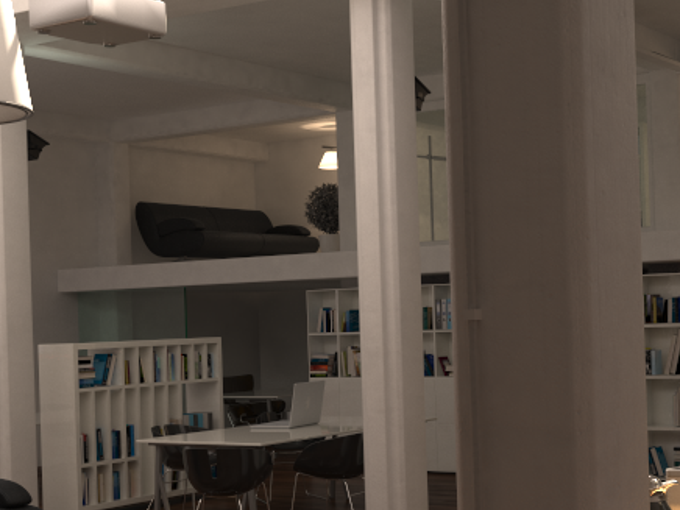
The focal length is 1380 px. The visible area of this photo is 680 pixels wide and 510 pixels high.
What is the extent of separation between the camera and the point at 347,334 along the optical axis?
19.1 meters

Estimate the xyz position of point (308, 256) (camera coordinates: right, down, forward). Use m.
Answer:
(-0.43, 0.03, 18.78)

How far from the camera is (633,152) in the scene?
373 centimetres

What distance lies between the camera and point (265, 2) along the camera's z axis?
14299mm

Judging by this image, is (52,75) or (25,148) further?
(52,75)

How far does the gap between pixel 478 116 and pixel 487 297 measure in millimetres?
475

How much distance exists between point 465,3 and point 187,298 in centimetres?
2061

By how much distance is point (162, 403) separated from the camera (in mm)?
15908

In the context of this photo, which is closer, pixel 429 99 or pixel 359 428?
pixel 359 428

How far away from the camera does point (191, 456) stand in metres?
12.0

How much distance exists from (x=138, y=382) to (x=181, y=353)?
0.96m

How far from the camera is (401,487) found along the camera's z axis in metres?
11.3

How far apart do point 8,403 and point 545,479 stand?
11.4m

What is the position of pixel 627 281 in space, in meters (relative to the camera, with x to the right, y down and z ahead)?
(0.77, 0.07, 3.66)

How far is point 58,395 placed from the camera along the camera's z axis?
1488cm

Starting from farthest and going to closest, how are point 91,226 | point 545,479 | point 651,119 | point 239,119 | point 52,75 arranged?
point 91,226 → point 239,119 → point 52,75 → point 651,119 → point 545,479

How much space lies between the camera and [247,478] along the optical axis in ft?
39.5

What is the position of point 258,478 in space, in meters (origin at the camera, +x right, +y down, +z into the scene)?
(-0.72, 1.96, 12.16)

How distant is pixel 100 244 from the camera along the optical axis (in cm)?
2233

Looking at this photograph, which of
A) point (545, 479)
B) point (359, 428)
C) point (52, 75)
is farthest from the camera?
point (52, 75)

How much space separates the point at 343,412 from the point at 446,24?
15452 mm

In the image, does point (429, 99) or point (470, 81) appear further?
point (429, 99)

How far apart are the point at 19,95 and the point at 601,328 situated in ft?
23.8
